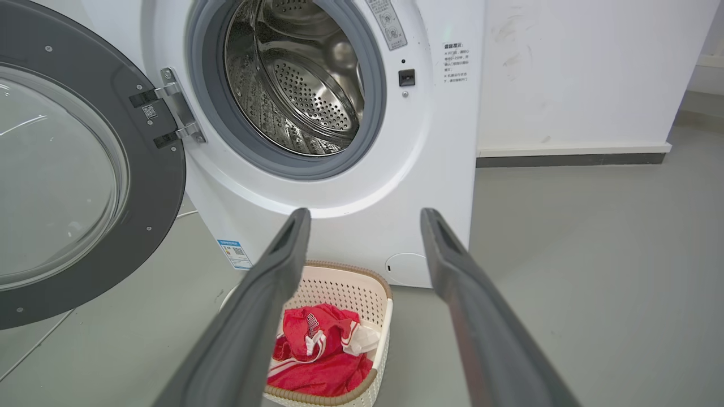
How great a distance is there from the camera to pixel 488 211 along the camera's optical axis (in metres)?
0.862

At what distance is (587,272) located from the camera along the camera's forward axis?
0.633m

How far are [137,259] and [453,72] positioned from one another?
0.615m

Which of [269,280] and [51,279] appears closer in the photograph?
[269,280]

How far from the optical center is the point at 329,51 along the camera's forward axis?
76.2 centimetres

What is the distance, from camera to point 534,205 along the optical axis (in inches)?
33.29

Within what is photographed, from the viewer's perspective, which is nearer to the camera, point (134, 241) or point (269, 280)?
point (269, 280)

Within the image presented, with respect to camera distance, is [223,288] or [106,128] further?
[223,288]

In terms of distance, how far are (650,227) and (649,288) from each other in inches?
8.66

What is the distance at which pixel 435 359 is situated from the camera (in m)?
0.544

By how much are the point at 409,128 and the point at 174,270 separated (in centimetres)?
87.2

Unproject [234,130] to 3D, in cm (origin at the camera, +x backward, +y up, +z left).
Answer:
(-54.1, 14.0, 24.0)

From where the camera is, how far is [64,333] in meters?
0.749

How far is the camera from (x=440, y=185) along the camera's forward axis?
463mm

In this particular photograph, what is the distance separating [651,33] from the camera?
711 millimetres

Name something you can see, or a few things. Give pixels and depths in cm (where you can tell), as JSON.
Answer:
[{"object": "cream perforated basket", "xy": [382, 294]}, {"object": "washing machine", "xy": [362, 186], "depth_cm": 52.4}, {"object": "dark skirting", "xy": [566, 159], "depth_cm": 95.5}]

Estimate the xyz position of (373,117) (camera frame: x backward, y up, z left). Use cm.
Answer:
(-43.9, 13.3, -2.2)

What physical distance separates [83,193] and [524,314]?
2.732 feet
